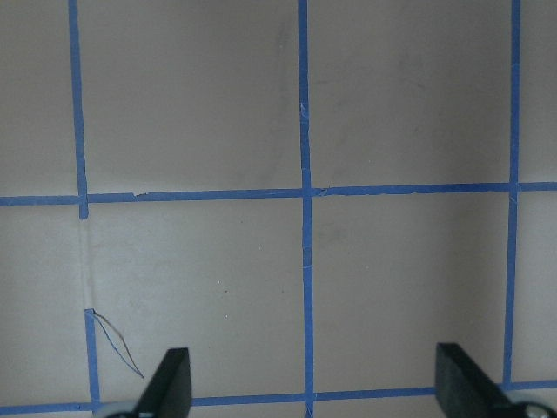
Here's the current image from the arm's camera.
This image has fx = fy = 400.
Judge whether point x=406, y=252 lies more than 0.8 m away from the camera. no
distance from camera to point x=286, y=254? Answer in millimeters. The depth is 458 mm.
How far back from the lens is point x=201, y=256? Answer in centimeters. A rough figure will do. Roughly 45 cm.
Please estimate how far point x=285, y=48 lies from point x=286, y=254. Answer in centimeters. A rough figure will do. Approximately 23 cm.
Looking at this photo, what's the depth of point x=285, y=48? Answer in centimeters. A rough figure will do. 44 cm, roughly.
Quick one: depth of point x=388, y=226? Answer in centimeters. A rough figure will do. I'd estimate 46 cm.
